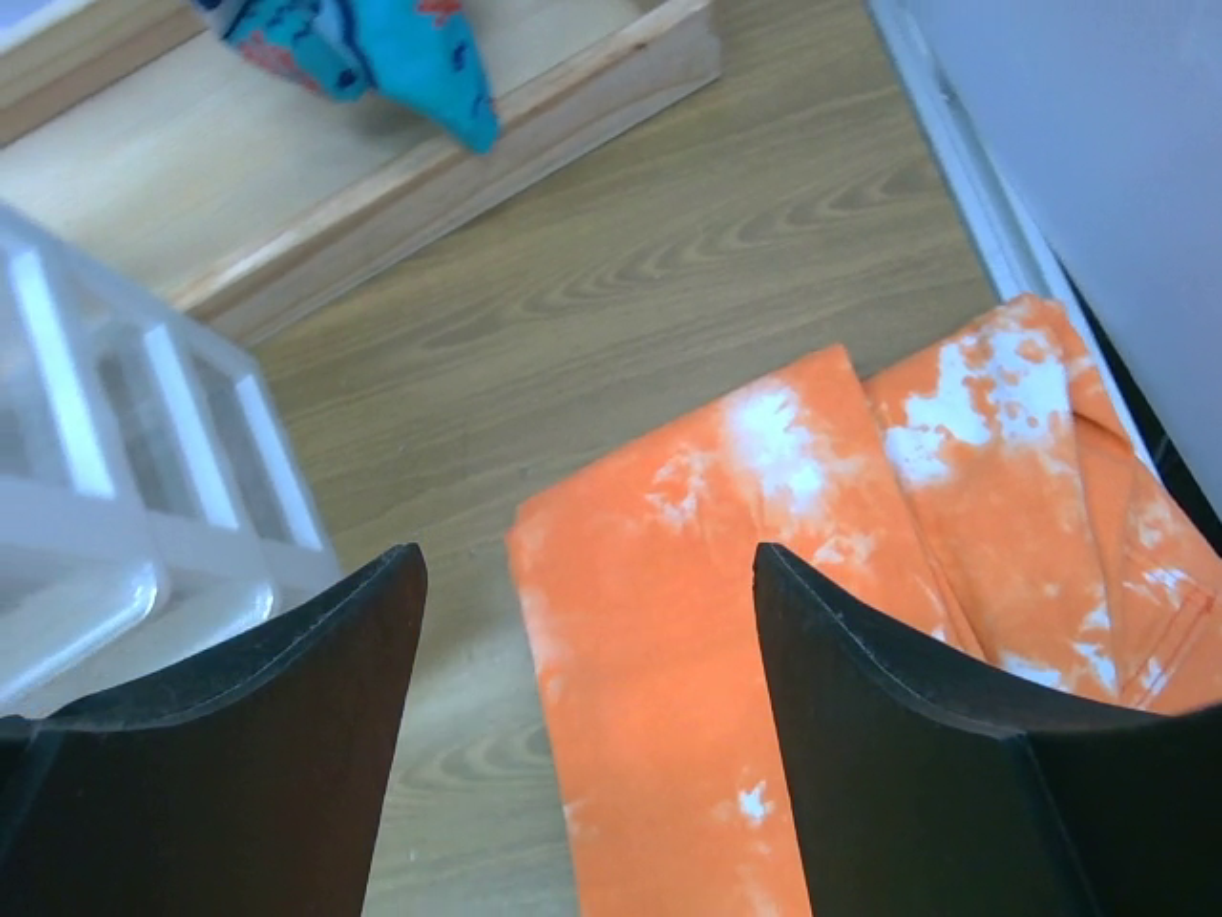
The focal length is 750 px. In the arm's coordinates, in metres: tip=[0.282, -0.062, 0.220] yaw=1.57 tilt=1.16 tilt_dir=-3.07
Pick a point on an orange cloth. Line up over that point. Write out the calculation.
Orange cloth: pixel (969, 491)
Where the gripper would land: (667, 623)
Offset right in the picture ≈ 0.125 m
Offset up in the picture ≈ 0.049 m
Picture right, in the arm's axes = (cos(yaw), sin(yaw)) = (cos(1.57), sin(1.57)) = (0.001, 1.000)
Picture up, in the arm's axes = (-sin(yaw), cos(yaw)) = (-1.000, 0.001)
Move = offset right × picture right + offset up × picture up = 0.125 × (0.001, 1.000) + 0.049 × (-1.000, 0.001) = (-0.049, 0.125) m
Goal = tip + move = (0.282, -0.062) + (-0.049, 0.125) = (0.233, 0.063) m
Length of the move = √((-0.049)² + 0.125²) = 0.134 m
Lined up before moving (within 0.02 m)? 0.134 ≥ 0.02, so no
